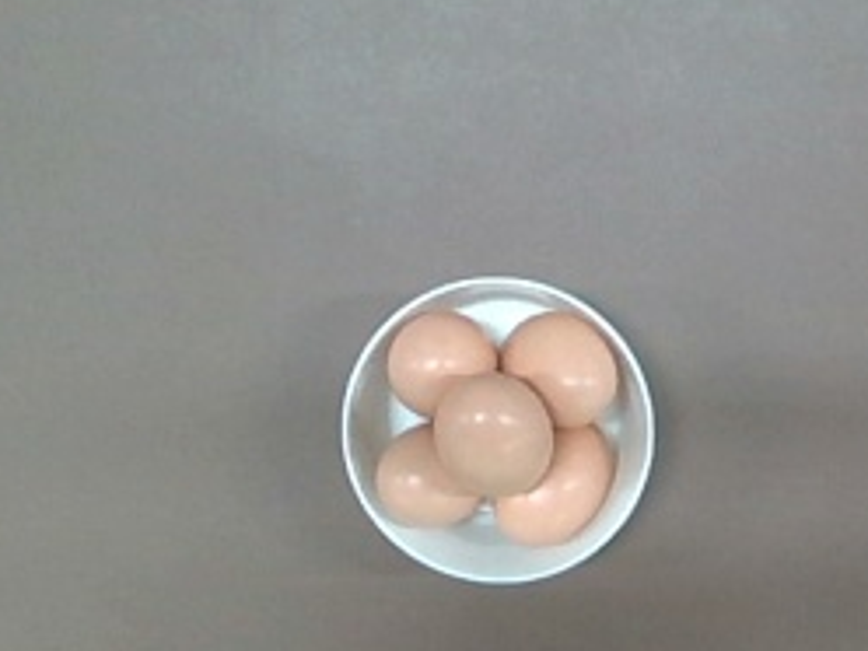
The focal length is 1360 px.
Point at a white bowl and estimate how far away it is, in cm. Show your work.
Location: (470, 551)
Endpoints: (344, 430), (652, 430)
Apparent span = 652 - 344 = 308 px
Real span ~ 12.1 cm
Distance = focal length * real span / apparent span = 1360 * 12.1 / 308 = 53.4 cm
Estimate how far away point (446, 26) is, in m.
0.541
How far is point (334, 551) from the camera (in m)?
0.576
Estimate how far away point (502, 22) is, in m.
0.540
